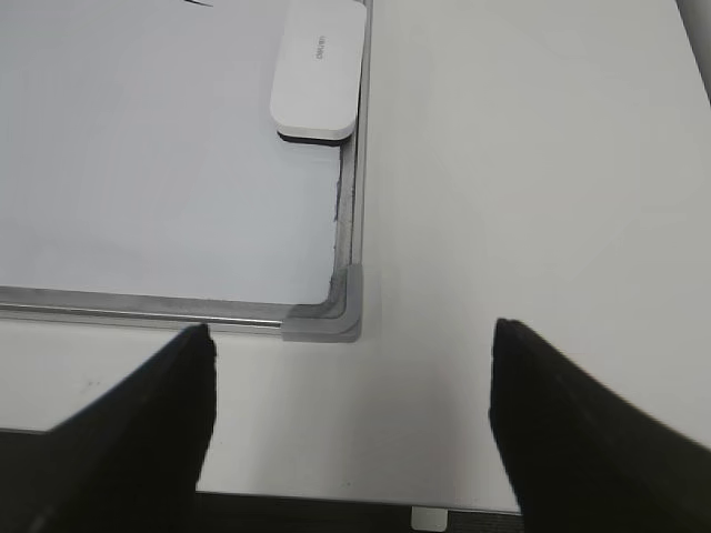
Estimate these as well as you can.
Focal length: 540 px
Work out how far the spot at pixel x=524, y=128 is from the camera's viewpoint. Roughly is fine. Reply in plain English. The camera is separated from the spot at pixel x=524, y=128 by 422 mm.
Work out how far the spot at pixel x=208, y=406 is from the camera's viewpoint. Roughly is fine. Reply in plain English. The camera is separated from the spot at pixel x=208, y=406 by 113 mm.
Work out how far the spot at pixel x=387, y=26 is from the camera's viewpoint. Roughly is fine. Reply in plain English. The camera is separated from the spot at pixel x=387, y=26 by 470 mm.
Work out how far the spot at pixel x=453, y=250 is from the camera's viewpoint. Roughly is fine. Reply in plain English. The camera is separated from the spot at pixel x=453, y=250 by 368 mm.
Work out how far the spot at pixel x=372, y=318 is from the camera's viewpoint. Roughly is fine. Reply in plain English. The camera is separated from the spot at pixel x=372, y=318 by 342 mm.
